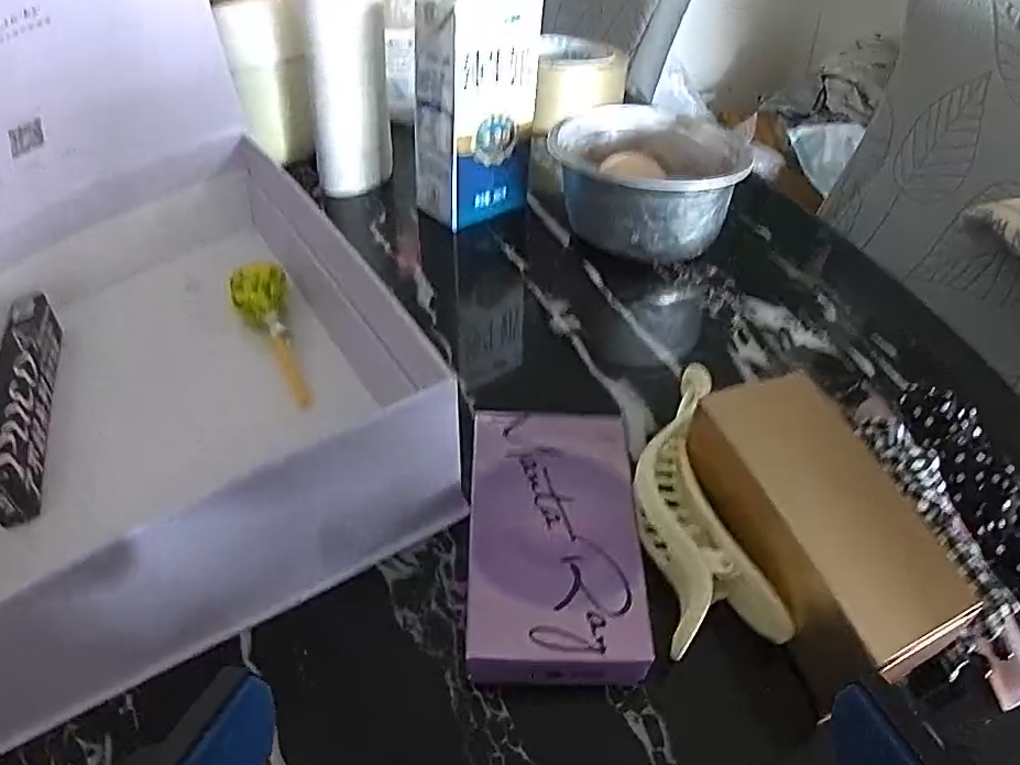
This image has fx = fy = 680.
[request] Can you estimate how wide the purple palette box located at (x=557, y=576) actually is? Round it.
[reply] 0.05 m
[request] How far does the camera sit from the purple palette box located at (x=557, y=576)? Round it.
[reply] 0.19 m
